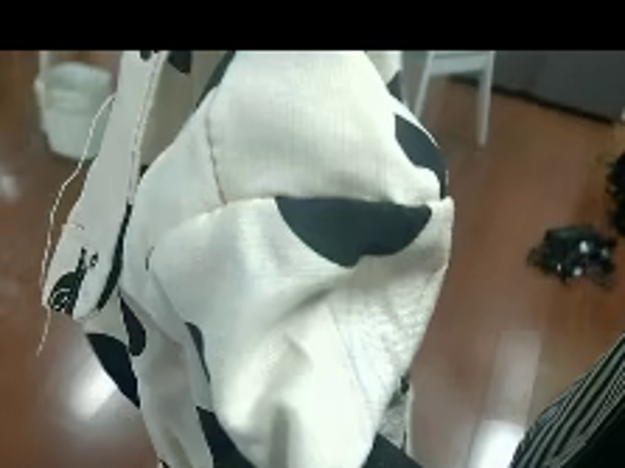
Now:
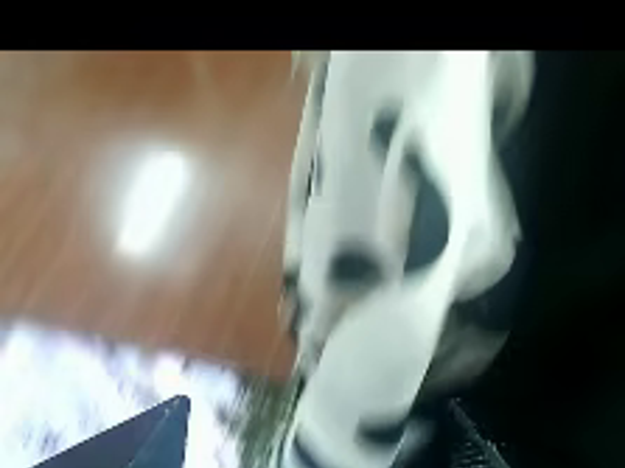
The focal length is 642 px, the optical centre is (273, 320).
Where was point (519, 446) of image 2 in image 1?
on the gripper
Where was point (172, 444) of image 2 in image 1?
on the gripper
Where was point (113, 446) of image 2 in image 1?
on the gripper
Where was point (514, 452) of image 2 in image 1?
on the gripper
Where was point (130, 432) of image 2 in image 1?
on the gripper
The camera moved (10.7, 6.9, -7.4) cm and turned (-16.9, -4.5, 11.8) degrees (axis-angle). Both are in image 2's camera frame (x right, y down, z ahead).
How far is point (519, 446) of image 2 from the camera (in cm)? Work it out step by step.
Match in image 1: it moves with the camera, so can't triangulate
Depth by eye ≈ 13.2 cm
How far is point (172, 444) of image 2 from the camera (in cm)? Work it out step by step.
Match in image 1: it moves with the camera, so can't triangulate
Depth by eye ≈ 15.8 cm
